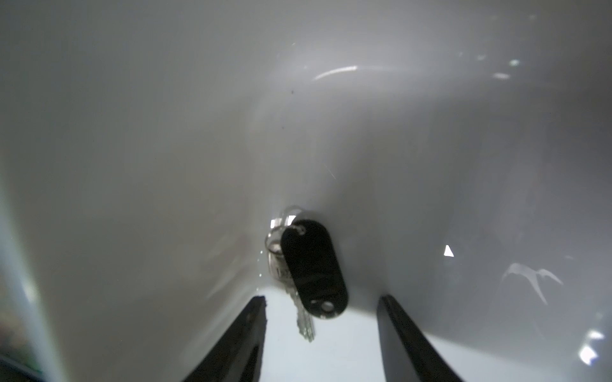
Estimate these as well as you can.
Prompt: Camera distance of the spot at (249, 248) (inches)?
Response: It's roughly 4 inches from the lens.

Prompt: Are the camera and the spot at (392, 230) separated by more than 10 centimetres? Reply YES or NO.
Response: NO

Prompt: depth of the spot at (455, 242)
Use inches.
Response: Approximately 3 inches.

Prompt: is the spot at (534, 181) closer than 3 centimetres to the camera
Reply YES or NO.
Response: NO

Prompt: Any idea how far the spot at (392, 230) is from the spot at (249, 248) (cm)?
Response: About 7 centimetres, straight-line.

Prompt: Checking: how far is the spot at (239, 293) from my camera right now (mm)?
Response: Somewhere near 114 millimetres.

